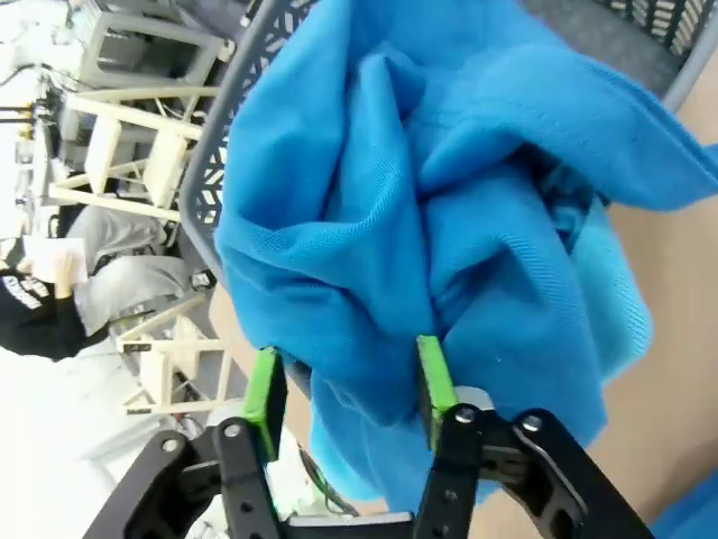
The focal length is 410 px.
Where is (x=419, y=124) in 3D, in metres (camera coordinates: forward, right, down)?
(0.149, 0.023, -0.061)

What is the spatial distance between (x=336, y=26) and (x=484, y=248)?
11.6 cm

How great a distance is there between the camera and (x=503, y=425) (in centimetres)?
9.9

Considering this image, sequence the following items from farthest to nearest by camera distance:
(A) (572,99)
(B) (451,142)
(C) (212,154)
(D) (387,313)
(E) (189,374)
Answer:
(E) (189,374) → (C) (212,154) → (D) (387,313) → (B) (451,142) → (A) (572,99)

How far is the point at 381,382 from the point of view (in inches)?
5.74

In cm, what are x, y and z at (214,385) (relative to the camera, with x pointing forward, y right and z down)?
(220.5, -83.0, 59.8)

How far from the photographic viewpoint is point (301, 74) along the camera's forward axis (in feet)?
0.483

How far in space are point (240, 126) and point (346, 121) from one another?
0.041 m

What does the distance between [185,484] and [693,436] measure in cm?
30.4

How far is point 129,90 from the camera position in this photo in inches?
50.68

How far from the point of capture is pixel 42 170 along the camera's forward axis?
56.83 inches

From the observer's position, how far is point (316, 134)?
0.143 m

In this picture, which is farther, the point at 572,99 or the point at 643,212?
the point at 643,212

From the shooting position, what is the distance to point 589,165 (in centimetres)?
9.5

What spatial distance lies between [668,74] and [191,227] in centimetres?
34.2

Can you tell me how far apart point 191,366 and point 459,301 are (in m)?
2.342

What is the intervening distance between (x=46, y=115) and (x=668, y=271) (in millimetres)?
2319

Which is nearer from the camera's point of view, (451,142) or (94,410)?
(451,142)

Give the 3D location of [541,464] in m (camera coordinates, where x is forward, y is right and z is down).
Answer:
(0.086, 0.045, 0.045)

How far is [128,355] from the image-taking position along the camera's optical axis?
282.3 centimetres

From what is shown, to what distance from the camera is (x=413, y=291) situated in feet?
0.443

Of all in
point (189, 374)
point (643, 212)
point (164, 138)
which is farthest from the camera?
point (189, 374)

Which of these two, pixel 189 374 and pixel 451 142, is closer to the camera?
pixel 451 142
